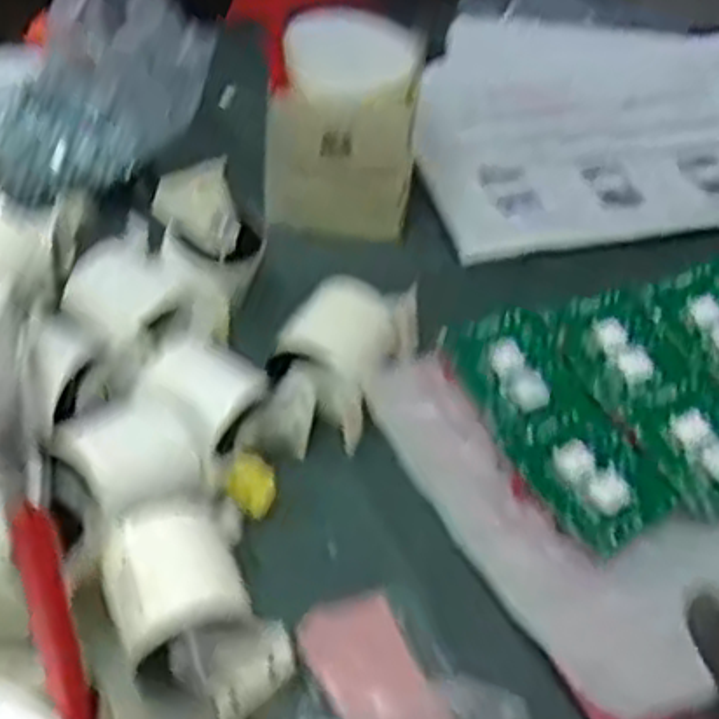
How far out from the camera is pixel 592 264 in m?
0.84

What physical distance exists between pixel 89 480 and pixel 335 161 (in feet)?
1.10

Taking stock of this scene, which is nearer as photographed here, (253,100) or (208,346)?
(208,346)

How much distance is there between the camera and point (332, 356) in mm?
661

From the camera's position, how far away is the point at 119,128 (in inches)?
32.91

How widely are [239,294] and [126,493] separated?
0.586 ft

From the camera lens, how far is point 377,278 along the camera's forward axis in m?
0.86

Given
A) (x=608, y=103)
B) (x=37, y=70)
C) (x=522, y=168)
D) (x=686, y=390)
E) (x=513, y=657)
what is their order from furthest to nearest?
(x=608, y=103)
(x=522, y=168)
(x=37, y=70)
(x=686, y=390)
(x=513, y=657)

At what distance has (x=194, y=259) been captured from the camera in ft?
2.32

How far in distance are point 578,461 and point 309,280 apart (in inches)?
11.58

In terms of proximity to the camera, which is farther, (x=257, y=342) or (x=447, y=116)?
(x=447, y=116)

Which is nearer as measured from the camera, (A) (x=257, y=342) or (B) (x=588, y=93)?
(A) (x=257, y=342)

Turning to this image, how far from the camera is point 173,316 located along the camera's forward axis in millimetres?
678

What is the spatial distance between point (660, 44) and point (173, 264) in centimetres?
55.7

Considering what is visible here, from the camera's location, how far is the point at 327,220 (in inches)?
32.98

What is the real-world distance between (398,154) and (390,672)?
378 millimetres

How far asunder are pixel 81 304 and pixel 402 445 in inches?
8.41

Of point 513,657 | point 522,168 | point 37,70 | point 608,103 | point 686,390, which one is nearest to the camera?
point 513,657

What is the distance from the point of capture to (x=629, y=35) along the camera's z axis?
1.02m

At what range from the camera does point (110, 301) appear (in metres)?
0.68

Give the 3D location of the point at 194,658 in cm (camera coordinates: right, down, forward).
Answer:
(-7.5, 13.6, 51.8)

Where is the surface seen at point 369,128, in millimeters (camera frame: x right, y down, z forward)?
(7, -161, 767)

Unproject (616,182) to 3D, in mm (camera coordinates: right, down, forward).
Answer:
(217, -149, 924)
